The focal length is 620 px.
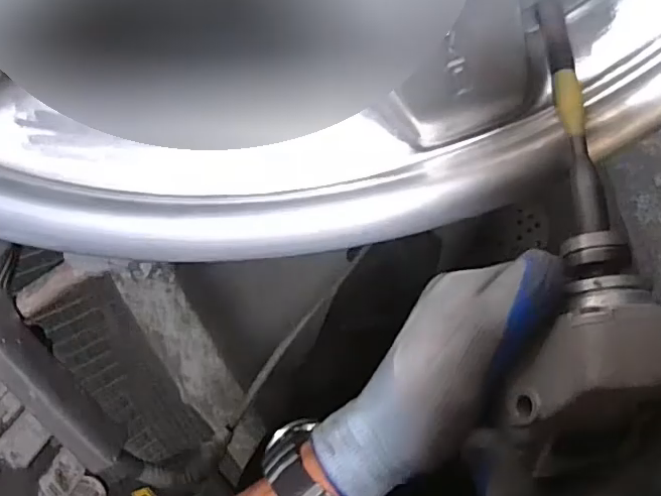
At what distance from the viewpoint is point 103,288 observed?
126.5 centimetres

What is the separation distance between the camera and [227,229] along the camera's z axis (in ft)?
0.926

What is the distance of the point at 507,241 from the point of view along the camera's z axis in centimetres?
107.9

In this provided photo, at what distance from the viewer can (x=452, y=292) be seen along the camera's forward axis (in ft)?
0.894

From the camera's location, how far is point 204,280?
1.221m

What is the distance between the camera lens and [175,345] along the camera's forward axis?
50.11 inches

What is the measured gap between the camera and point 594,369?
7.94 inches

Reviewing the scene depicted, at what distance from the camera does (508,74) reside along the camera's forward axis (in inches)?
10.01

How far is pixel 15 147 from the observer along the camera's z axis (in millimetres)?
255

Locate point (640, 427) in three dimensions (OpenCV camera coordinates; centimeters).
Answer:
(13.7, 8.0, 24.2)
